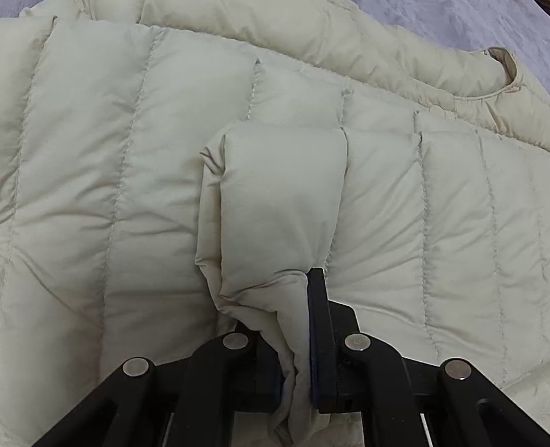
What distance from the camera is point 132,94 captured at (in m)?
0.108

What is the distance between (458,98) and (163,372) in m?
0.215

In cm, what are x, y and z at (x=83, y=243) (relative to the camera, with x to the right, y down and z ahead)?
(-6.5, 0.8, 9.6)

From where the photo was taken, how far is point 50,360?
0.083 metres

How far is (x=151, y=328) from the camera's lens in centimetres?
10.3

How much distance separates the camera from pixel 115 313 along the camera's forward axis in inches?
3.88

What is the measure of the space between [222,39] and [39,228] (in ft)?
0.341

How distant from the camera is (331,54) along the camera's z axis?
13.9 centimetres

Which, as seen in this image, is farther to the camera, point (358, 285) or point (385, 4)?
point (385, 4)

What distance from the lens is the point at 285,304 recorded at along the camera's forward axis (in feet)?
0.319

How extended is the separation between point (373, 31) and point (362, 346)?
0.162 meters

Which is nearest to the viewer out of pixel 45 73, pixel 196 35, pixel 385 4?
pixel 45 73

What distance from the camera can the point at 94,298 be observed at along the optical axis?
0.311 ft

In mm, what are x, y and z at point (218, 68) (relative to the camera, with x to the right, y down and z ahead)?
(-24, -62, 119)

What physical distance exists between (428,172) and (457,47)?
0.541 feet

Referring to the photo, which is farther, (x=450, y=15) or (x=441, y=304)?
(x=450, y=15)

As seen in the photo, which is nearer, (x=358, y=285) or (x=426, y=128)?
(x=358, y=285)

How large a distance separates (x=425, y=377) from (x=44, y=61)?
16.6 centimetres

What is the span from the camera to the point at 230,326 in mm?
109

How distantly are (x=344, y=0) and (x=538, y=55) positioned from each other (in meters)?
0.340

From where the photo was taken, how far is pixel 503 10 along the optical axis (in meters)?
0.277

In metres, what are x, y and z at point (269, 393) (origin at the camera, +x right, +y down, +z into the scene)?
(-0.002, 0.041, 0.071)

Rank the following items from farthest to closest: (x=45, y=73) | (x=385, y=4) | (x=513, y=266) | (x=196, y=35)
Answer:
(x=385, y=4) > (x=513, y=266) > (x=196, y=35) > (x=45, y=73)
